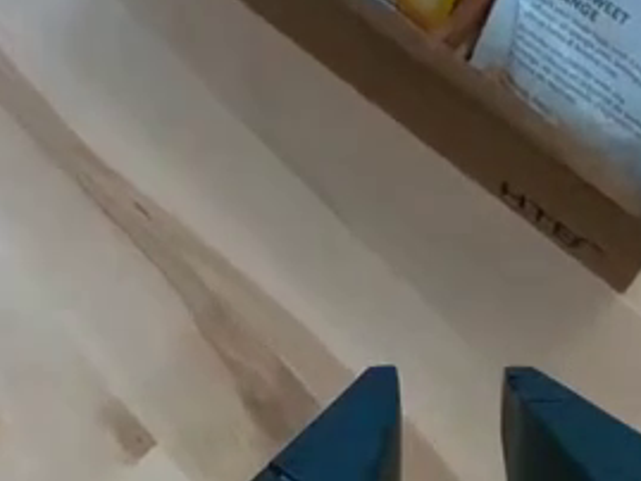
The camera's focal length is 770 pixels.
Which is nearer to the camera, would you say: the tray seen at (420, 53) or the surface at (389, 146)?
It's the tray seen at (420, 53).
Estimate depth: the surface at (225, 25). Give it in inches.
About 11.2 in.
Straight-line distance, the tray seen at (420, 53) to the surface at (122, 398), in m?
Approximately 0.135 m.
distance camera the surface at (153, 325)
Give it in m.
The depth is 0.247 m.
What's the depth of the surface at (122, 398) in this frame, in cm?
Its depth is about 24.0 cm.
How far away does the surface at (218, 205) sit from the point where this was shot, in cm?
That's 25.9 cm.
